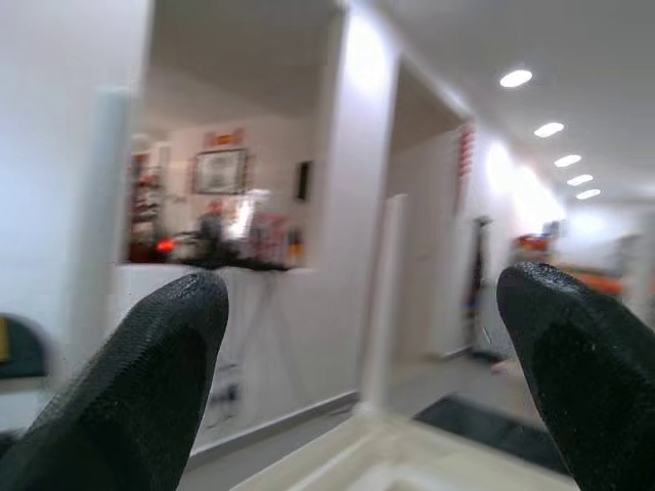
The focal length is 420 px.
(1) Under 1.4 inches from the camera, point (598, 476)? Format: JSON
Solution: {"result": false}
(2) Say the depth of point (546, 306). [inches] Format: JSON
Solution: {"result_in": 3.1}
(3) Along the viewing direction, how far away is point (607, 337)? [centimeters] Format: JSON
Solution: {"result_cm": 6.4}
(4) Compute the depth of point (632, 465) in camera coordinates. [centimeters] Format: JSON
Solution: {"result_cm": 6.6}
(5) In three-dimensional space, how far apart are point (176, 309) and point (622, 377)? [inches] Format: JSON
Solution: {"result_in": 2.8}
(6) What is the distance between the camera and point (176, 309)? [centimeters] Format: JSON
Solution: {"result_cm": 7.3}
